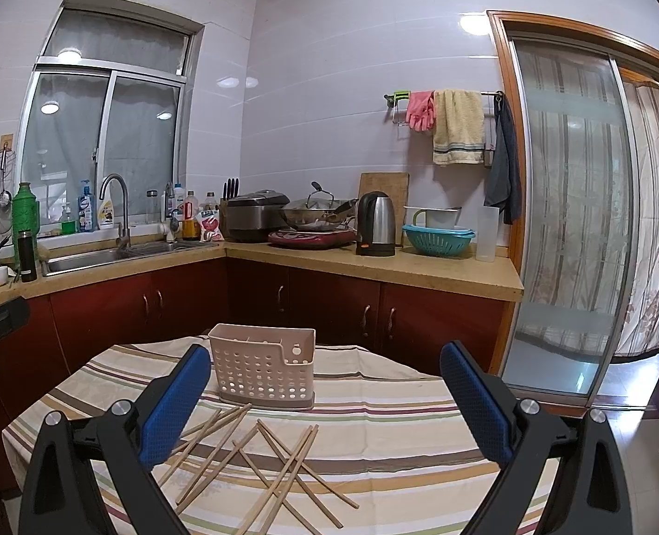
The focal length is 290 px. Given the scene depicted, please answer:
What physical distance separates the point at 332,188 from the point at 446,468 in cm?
140.3

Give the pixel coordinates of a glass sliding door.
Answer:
(569, 213)

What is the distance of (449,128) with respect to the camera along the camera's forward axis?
1.036 m

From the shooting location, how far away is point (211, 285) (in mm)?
1140

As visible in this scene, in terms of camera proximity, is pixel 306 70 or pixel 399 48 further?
pixel 306 70

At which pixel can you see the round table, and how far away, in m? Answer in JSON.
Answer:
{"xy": [416, 423], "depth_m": 0.438}

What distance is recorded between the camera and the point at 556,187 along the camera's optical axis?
1101mm

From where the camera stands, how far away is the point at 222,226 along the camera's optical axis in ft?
4.756

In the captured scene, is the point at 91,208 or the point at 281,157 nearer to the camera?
the point at 91,208

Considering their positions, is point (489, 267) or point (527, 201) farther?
point (527, 201)

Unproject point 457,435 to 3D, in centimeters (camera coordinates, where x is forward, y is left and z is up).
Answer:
(39.2, -22.2, -29.0)

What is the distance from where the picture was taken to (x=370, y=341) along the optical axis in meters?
0.881

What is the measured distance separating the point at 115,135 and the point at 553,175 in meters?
2.469

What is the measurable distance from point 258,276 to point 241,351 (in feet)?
2.249

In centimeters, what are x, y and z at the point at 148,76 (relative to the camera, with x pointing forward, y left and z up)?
(119.6, 111.5, 118.6)

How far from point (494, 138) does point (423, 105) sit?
348 millimetres

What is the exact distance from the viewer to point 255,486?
300 mm

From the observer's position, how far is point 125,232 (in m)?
1.123

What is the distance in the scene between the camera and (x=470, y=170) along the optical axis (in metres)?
1.123
